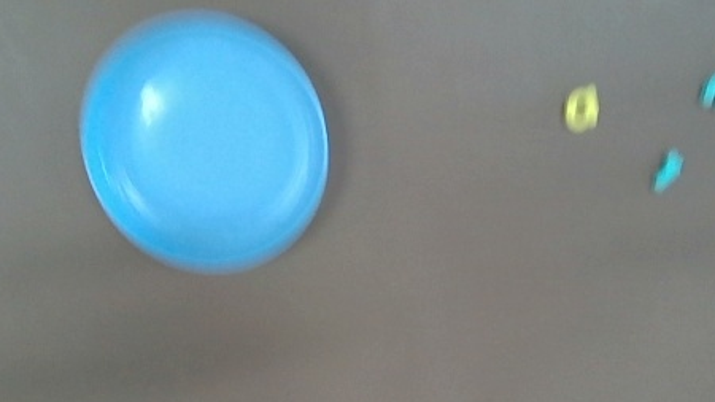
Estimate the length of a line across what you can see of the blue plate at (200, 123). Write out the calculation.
True size ≈ 19.5 cm
Edge pixels: (81, 142), (326, 142)
Size in the image = 326 - 81 = 245 px
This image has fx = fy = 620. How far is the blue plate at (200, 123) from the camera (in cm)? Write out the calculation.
Distance = focal length * true size / size in the image = 620 * 19.5 / 245 = 49.3 cm
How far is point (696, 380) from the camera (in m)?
0.582
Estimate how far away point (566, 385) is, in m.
0.583
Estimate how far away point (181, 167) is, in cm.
51.2
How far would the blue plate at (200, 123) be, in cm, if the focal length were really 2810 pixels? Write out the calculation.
Distance = focal length * true size / size in the image = 2810 * 19.5 / 245 = 223.7 cm
